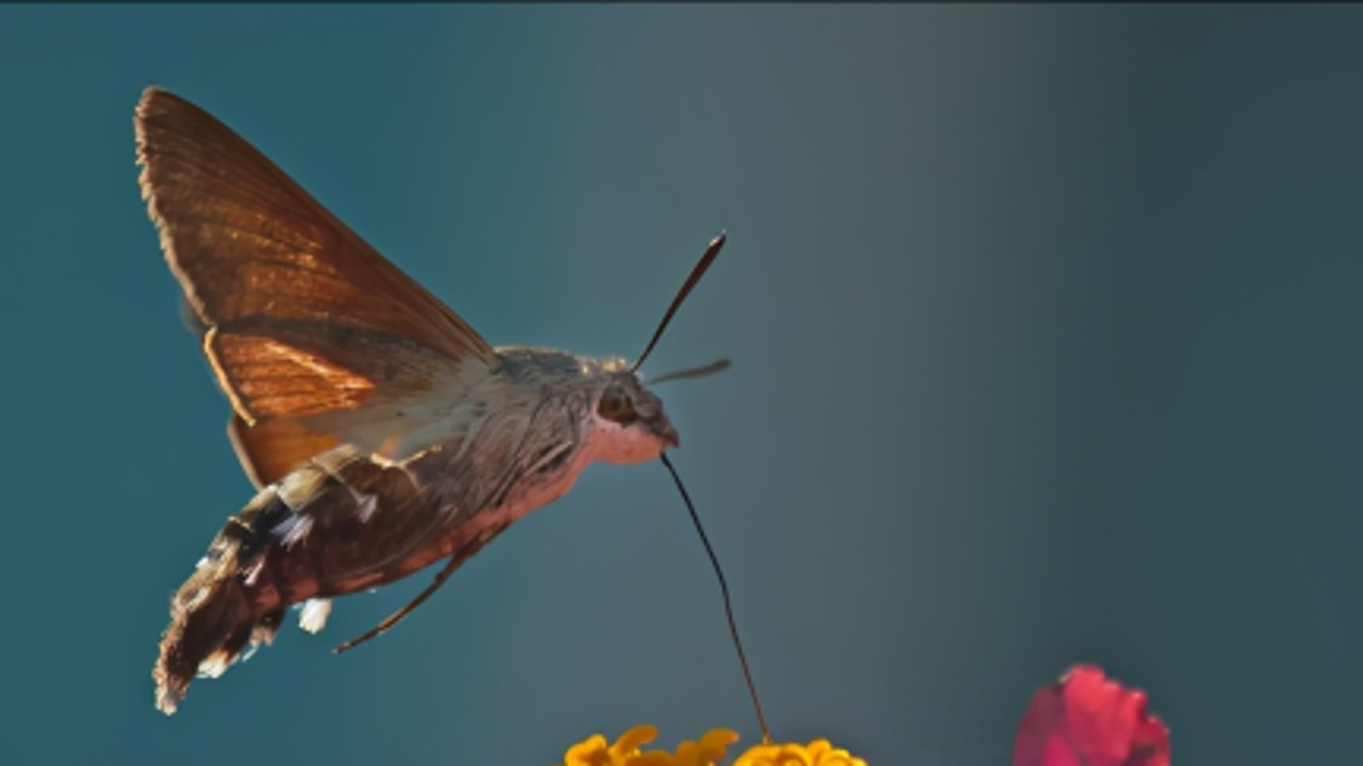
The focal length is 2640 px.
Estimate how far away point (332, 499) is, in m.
0.134
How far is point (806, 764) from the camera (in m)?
0.126
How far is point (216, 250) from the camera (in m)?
0.140
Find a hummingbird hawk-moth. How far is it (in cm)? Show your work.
Position in the image: (351, 398)
Edge pixels: (137, 108), (477, 550)
Size in the image = √((477 - 137)² + (550 - 108)²) = 558 px
Actual size ≈ 3.0 cm
Depth = focal length × actual size / size in the image = 2640 × 3.0 / 558 = 14.2 cm
